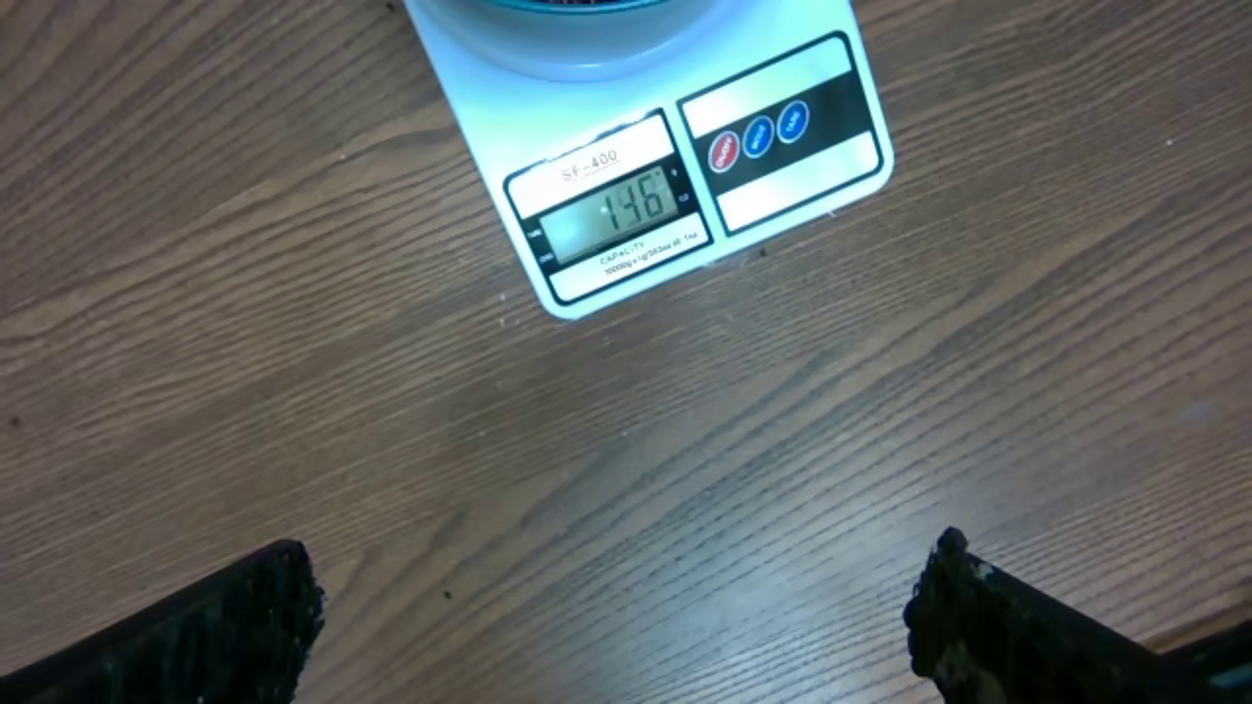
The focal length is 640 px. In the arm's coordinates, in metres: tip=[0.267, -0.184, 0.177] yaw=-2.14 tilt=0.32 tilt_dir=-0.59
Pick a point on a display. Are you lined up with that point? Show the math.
Display: pixel (613, 206)
Where the gripper would land: (624, 371)
Offset right in the picture ≈ -0.005 m
Offset up in the picture ≈ 0.069 m
Picture right, in the arm's axes = (cos(yaw), sin(yaw)) = (cos(-2.14), sin(-2.14)) = (-0.539, -0.842)
Picture up, in the arm's axes = (-sin(yaw), cos(yaw)) = (0.842, -0.539)
Move = offset right × picture right + offset up × picture up = -0.005 × (-0.539, -0.842) + 0.069 × (0.842, -0.539) = (0.061, -0.033) m
Target = tip + move = (0.267, -0.184) + (0.061, -0.033) = (0.328, -0.217) m
Distance to move = √(0.061² + (-0.033)²) = 0.069 m
Lined up (within 0.02 m)? 0.069 ≥ 0.02, so no
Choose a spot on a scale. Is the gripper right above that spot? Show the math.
Scale: pixel (783, 186)
Where the gripper would land: (624, 371)
Offset right in the picture ≈ 0.063 m
Offset up in the picture ≈ 0.078 m
Picture right, in the arm's axes = (cos(yaw), sin(yaw)) = (cos(-2.14), sin(-2.14)) = (-0.539, -0.842)
Picture up, in the arm's axes = (-sin(yaw), cos(yaw)) = (0.842, -0.539)
Move = offset right × picture right + offset up × picture up = 0.063 × (-0.539, -0.842) + 0.078 × (0.842, -0.539) = (0.032, -0.095) m
Target = tip + move = (0.267, -0.184) + (0.032, -0.095) = (0.299, -0.279) m
Distance to move = √(0.032² + (-0.095)²) = 0.100 m
Lined up (within 0.02 m)? 0.100 ≥ 0.02, so no
